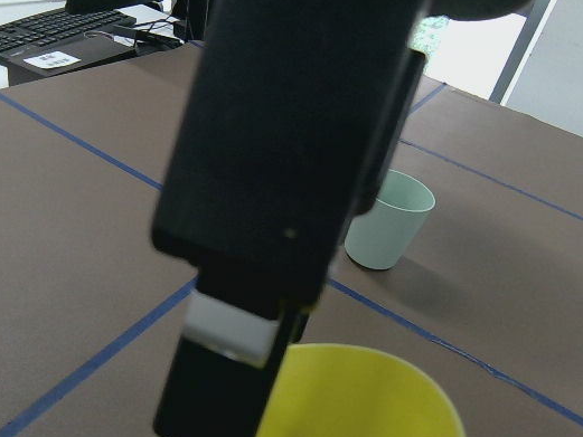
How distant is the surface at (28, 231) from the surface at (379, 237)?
32.3 centimeters.
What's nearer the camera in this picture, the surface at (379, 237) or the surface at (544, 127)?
The surface at (379, 237).
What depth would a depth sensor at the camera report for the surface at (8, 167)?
52.9 centimeters.
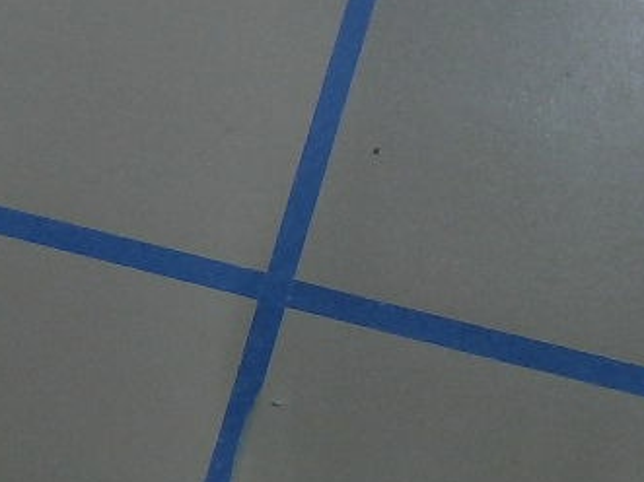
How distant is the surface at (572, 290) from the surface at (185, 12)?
17.5 centimeters.
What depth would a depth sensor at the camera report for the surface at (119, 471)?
31.4 centimeters.
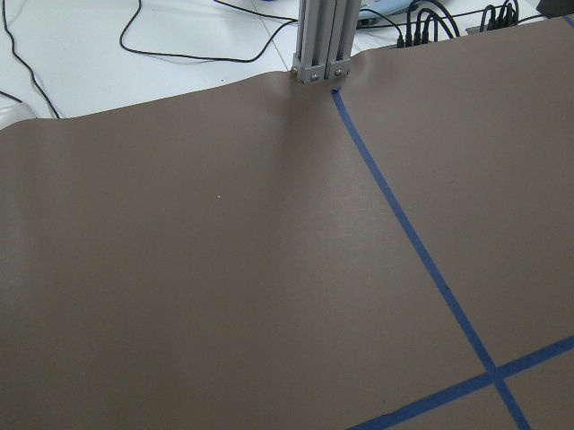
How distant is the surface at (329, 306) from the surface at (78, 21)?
66.7 centimeters.
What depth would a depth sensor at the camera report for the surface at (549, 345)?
36.6 centimeters.
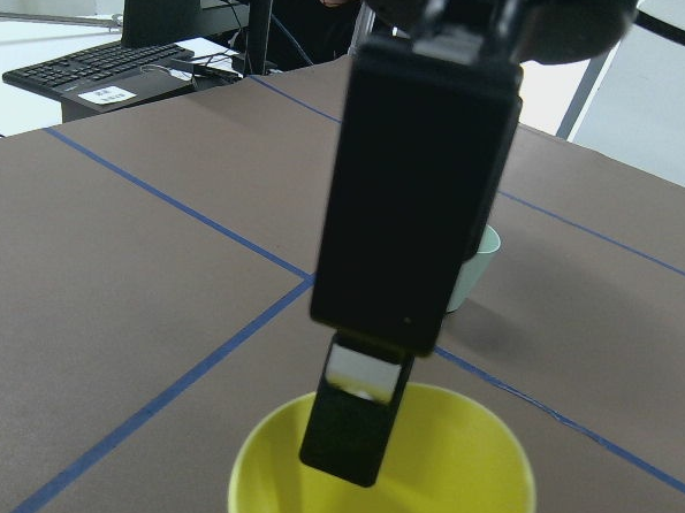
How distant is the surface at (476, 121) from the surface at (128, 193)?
54.0 centimeters.
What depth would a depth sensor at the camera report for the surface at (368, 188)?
11.9 centimeters.
